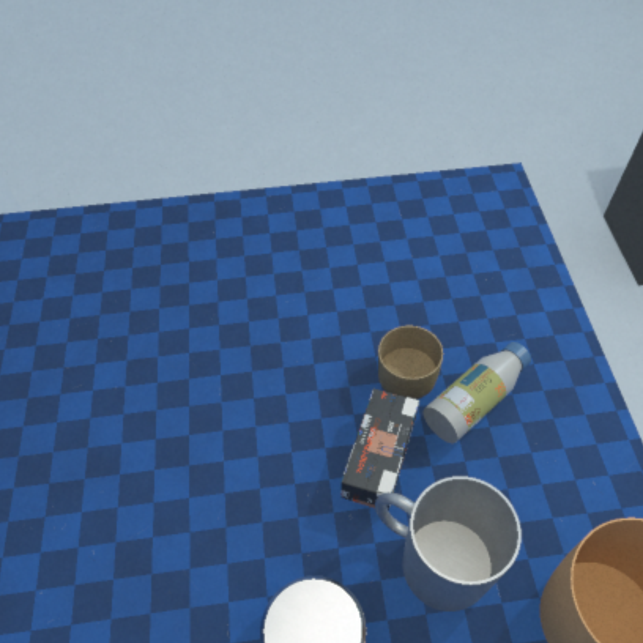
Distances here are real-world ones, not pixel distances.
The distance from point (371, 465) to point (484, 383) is 14.0 cm.
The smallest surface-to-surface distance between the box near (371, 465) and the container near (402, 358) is 1.7 cm.
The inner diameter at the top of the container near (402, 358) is 6.2 cm.
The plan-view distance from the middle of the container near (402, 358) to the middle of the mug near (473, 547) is 20.1 cm.
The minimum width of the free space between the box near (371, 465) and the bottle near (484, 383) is 0.6 cm.
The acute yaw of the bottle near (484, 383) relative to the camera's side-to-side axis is 42°.
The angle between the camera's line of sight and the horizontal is 53°.
